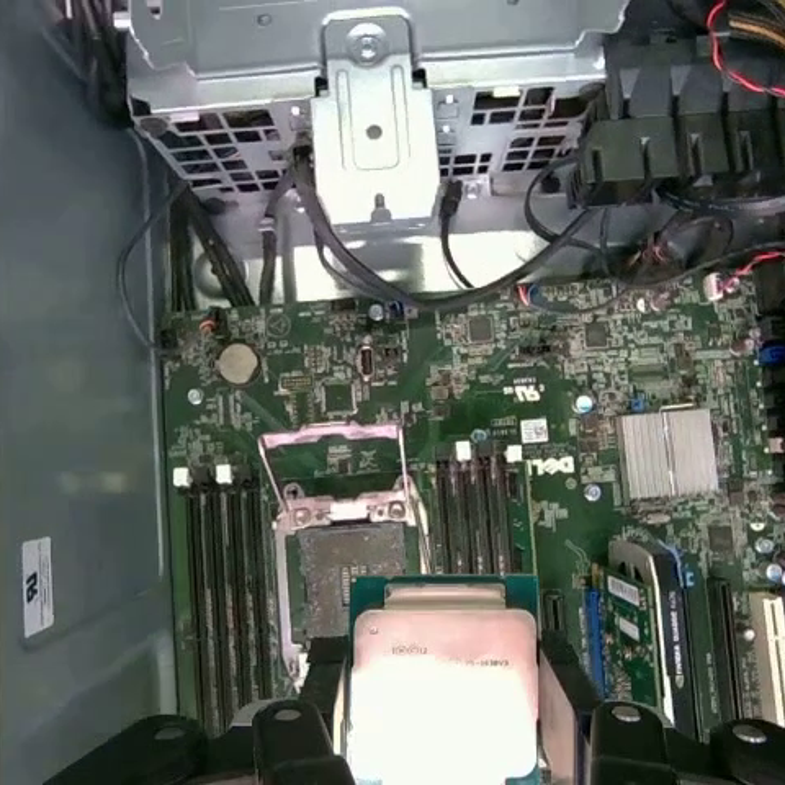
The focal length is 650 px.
Suppose someone exchanges the positions of the metal drive cage and the finned silver heatsink; where would the metal drive cage sit relative to the finned silver heatsink in the photo, left or right?
Options: right | left
right
If the finned silver heatsink were moved to the other side of the metal drive cage, which way would it travel in the picture, left or right?
Options: right | left
left
